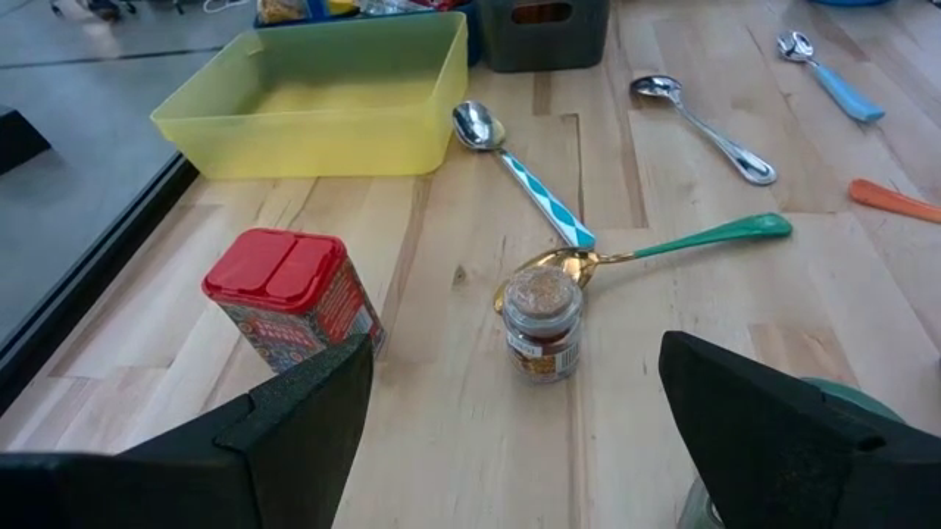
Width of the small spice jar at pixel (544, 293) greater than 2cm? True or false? True.
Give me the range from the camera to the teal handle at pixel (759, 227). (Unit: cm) 30.0
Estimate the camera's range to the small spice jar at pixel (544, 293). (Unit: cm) 22.7
